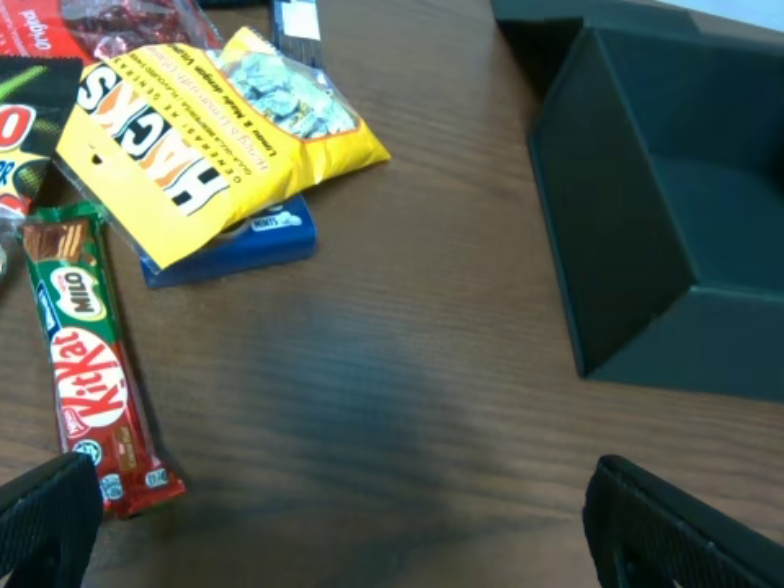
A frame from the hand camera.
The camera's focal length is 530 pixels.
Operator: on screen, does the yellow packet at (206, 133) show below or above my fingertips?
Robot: above
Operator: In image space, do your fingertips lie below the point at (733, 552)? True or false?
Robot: false
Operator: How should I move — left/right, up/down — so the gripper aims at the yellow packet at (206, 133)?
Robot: left: 5.4 cm and up: 3.6 cm
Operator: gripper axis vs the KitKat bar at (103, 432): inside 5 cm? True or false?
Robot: false
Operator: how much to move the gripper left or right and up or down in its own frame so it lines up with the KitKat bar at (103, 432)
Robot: left: 7.8 cm and down: 4.6 cm
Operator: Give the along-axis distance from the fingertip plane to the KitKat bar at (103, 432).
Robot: approx. 6.7 cm
